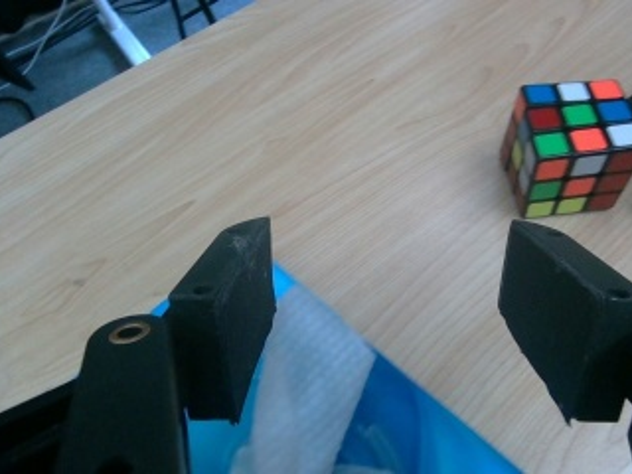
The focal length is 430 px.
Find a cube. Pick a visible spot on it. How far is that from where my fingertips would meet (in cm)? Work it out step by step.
Where the fingertips would meet: pixel (386, 266), depth ≈ 11.4 cm
Cube: pixel (575, 145), depth ≈ 22.4 cm
Ahead = object depth - fingertip depth = 22.4 - 11.4 = 11.0 cm
Right of the fingertips ≈ 10.9 cm
Down from the fingertips ≈ -5.6 cm
Total distance = √(ahead² + right² + down²) = √(11.0² + 10.9² + (-5.6)²) = 16.5 cm
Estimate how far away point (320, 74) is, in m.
0.37
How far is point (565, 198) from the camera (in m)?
0.25
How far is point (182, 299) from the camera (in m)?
0.07
